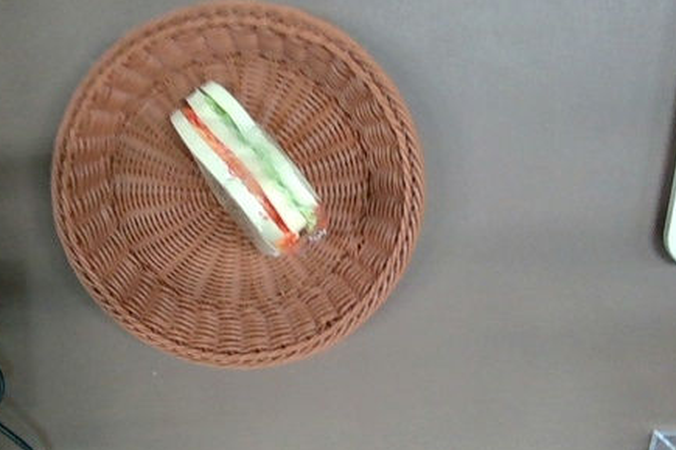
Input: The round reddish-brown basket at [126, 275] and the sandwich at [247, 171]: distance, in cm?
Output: 16.3 centimeters
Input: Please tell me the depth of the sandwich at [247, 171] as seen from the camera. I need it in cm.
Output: 42.6 centimeters
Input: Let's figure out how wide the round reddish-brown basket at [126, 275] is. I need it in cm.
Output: 29.0 centimeters
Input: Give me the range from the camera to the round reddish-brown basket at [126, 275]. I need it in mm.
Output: 525 millimeters
